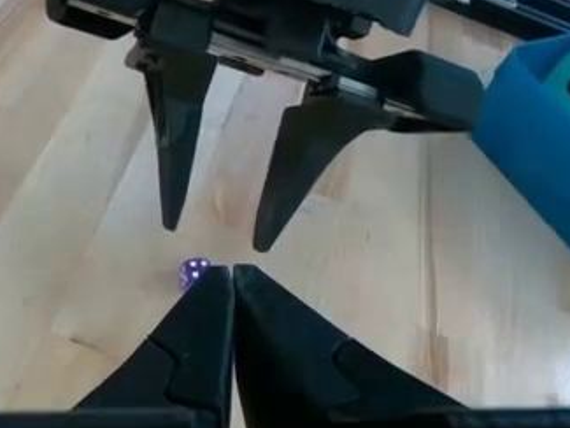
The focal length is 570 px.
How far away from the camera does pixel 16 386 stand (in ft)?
0.746

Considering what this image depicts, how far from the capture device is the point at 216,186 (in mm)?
331

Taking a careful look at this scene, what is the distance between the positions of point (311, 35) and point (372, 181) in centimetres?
16.6

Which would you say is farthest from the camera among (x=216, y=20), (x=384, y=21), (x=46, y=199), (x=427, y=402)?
(x=46, y=199)

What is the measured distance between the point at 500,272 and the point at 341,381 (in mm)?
334

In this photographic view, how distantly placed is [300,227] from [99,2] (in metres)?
0.181

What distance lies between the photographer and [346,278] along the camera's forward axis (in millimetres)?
329

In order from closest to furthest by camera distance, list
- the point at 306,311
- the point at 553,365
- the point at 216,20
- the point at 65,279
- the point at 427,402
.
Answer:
1. the point at 427,402
2. the point at 306,311
3. the point at 216,20
4. the point at 65,279
5. the point at 553,365

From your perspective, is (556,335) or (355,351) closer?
(355,351)

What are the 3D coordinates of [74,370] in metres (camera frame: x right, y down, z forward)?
(-0.092, 0.069, 0.241)

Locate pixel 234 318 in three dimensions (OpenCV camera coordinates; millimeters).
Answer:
(-8, 16, 87)

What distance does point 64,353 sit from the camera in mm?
243

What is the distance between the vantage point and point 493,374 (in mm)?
329

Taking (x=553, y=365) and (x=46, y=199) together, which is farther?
(x=553, y=365)

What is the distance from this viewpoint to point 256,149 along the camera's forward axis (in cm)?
36.1

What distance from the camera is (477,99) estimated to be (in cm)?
25.9

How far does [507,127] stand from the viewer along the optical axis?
422 millimetres

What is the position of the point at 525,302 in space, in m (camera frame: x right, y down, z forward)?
(0.141, 0.053, 0.370)

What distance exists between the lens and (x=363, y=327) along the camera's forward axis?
31.4 cm

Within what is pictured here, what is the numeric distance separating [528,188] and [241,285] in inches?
14.66

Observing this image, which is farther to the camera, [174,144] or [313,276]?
[313,276]

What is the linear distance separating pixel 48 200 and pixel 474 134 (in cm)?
30.9

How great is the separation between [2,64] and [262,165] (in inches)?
6.70
